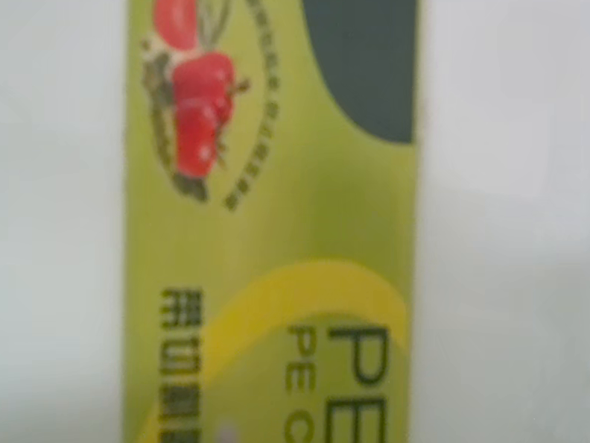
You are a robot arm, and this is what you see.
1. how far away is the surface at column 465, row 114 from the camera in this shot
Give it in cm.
5.7
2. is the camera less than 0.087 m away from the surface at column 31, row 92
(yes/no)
yes
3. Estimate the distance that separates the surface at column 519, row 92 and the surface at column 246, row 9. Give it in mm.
33
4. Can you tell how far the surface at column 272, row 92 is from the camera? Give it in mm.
53
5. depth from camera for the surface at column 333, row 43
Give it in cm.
5.4
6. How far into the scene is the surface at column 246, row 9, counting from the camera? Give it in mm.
52
